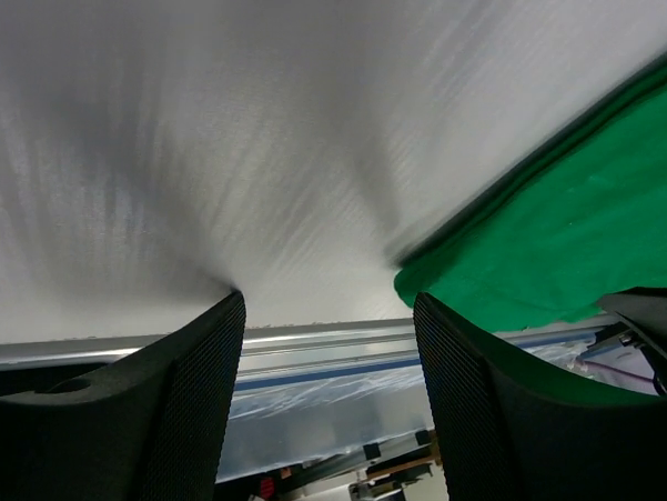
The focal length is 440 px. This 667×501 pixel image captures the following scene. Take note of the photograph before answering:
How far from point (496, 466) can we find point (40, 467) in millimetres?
70

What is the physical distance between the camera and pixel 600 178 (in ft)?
0.42

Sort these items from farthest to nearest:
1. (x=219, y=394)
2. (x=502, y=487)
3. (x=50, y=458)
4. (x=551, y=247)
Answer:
(x=551, y=247), (x=219, y=394), (x=502, y=487), (x=50, y=458)

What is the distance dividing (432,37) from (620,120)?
0.206ft

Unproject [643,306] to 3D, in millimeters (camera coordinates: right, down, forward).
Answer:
(168, 30, 233)

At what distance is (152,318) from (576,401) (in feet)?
0.41

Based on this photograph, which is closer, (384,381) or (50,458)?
(50,458)

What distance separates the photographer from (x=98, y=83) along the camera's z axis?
2.69 inches

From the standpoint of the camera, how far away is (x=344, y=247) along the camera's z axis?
0.446 feet

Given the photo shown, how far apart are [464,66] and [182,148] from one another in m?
0.06

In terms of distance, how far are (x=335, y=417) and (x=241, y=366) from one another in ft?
0.69

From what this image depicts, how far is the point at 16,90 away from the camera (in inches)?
2.60

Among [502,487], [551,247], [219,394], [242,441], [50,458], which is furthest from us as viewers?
[242,441]

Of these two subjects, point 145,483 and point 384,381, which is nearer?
point 145,483

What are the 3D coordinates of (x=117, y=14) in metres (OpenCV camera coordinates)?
(-0.030, -0.033, 0.060)

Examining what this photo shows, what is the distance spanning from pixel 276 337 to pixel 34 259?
0.10 metres

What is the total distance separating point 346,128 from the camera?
9.1 cm

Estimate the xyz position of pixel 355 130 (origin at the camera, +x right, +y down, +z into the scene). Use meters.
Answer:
(0.005, -0.025, 0.092)

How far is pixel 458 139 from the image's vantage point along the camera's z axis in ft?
0.34

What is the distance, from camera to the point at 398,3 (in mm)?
70

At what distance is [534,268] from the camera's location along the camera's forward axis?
17.0cm

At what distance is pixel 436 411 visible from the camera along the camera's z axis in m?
0.12

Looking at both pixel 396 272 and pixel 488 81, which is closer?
pixel 488 81
